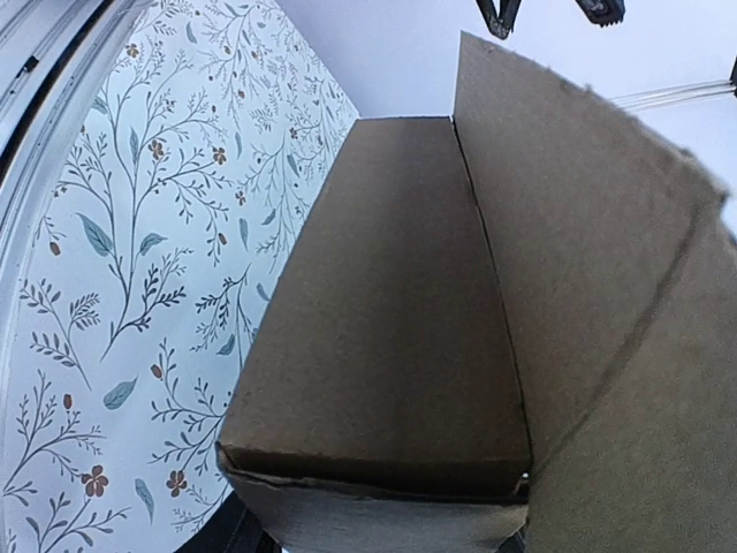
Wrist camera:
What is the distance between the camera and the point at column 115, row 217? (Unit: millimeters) Approx. 223 mm.
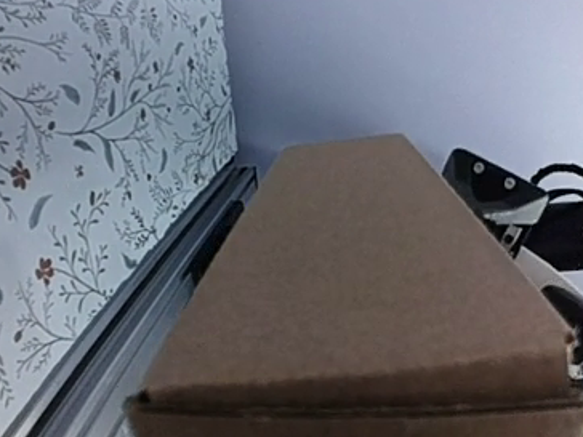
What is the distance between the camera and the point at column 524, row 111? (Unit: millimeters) Approx. 744 mm.
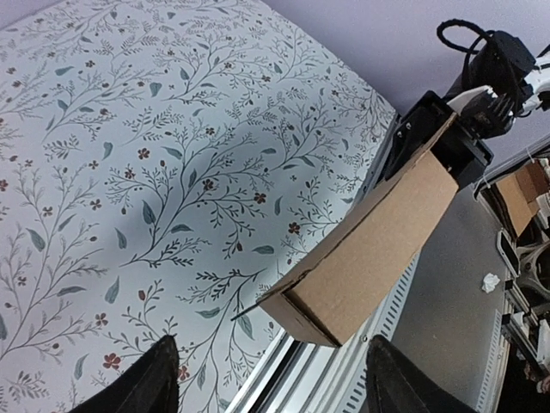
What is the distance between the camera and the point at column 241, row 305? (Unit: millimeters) Approx. 331 mm.
